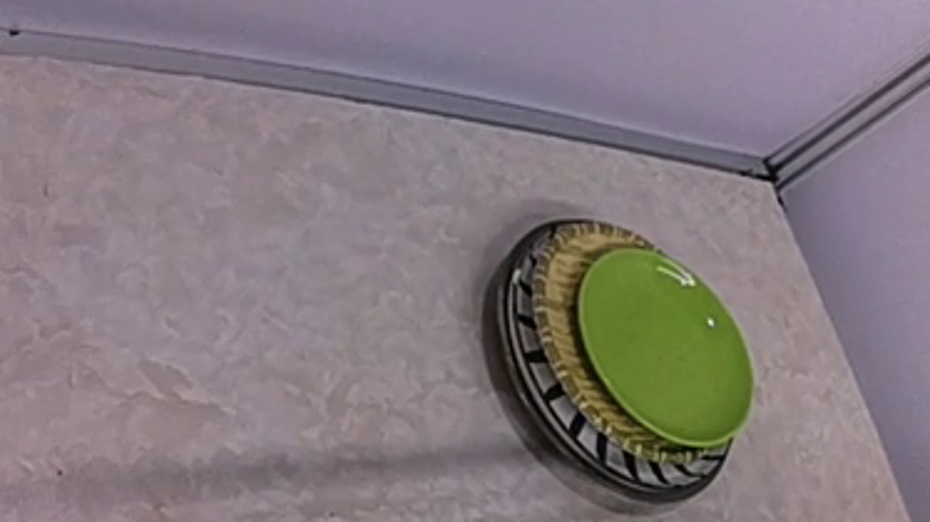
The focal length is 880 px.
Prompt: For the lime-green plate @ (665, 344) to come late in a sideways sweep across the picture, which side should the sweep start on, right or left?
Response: left

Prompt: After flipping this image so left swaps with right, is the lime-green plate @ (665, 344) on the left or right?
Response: left

